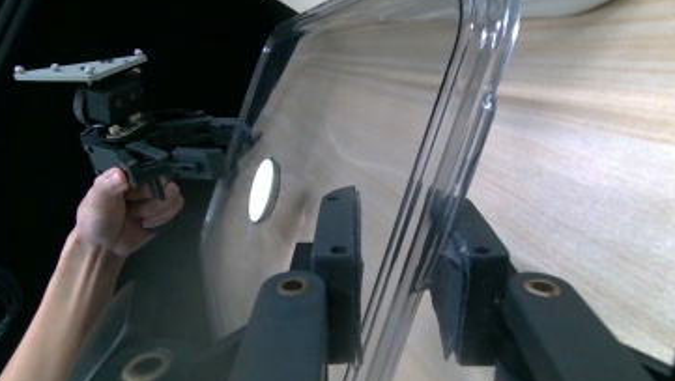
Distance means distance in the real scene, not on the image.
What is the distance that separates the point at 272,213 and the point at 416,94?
12.6cm

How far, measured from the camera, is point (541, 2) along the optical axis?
123 millimetres

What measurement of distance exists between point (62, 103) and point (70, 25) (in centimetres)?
16.8

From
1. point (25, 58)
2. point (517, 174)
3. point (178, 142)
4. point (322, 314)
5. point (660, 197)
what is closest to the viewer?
point (322, 314)

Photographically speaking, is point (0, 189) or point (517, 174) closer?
point (517, 174)

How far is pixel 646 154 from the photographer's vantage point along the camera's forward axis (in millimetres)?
90

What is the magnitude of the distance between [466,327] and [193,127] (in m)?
0.36

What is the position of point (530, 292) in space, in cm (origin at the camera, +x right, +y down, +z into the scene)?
(3.2, 1.7, 6.5)

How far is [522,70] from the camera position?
0.13 metres

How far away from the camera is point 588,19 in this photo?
118 mm

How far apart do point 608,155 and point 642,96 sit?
1.7 cm

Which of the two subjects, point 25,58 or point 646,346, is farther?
point 25,58

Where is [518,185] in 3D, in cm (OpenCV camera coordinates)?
(5.2, -0.1, 11.5)

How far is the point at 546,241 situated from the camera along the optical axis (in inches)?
3.98

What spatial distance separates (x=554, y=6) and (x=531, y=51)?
14 mm

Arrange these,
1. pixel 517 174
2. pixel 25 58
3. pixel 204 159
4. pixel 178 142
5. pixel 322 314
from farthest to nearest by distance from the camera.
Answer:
pixel 25 58 > pixel 178 142 > pixel 204 159 > pixel 517 174 > pixel 322 314

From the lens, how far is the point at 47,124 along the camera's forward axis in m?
0.92

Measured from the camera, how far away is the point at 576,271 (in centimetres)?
9.3

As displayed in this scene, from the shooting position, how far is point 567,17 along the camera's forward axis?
0.12 metres

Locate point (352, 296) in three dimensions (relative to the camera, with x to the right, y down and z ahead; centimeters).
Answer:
(0.3, 1.9, 7.4)

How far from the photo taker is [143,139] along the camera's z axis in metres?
0.37

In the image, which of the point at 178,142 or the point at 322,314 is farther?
the point at 178,142

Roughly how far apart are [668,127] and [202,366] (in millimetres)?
107
